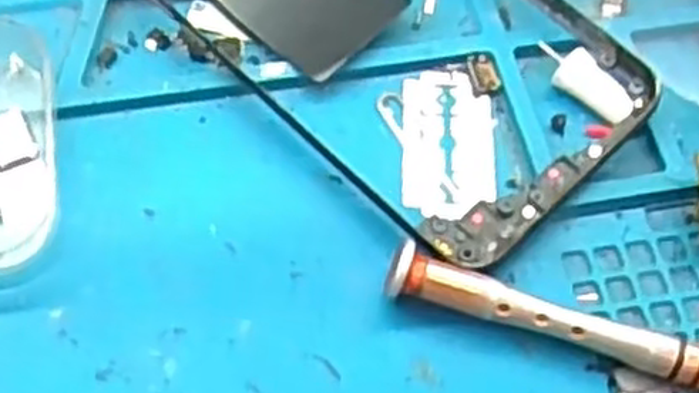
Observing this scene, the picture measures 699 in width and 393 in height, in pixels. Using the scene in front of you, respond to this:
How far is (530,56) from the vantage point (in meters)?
0.265

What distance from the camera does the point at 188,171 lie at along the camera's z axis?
24.2 centimetres

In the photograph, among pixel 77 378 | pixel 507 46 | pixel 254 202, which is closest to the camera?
pixel 77 378

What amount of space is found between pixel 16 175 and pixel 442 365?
0.356ft

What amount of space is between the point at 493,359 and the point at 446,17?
0.096 metres

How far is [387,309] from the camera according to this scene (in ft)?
0.747

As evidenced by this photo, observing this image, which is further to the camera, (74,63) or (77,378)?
(74,63)

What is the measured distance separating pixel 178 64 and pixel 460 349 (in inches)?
4.04

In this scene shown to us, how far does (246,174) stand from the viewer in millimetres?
243

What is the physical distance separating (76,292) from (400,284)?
0.242ft

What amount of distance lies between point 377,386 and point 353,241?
36 mm

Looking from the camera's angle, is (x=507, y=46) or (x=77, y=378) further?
(x=507, y=46)

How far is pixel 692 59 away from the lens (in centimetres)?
27.4

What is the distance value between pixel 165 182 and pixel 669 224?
0.403 feet

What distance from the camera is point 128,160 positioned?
0.791 ft

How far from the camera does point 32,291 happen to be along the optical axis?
0.726ft

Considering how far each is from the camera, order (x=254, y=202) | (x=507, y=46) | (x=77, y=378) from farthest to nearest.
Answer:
1. (x=507, y=46)
2. (x=254, y=202)
3. (x=77, y=378)

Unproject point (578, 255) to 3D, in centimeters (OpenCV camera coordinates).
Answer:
(5.4, 1.4, 24.1)

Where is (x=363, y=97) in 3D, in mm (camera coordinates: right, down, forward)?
(3, -25, 257)

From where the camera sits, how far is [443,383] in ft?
0.724

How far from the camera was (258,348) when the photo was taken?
0.725 ft

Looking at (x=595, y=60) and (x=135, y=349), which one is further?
(x=595, y=60)

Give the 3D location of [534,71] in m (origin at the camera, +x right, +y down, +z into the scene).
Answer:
(0.048, -0.032, 0.265)
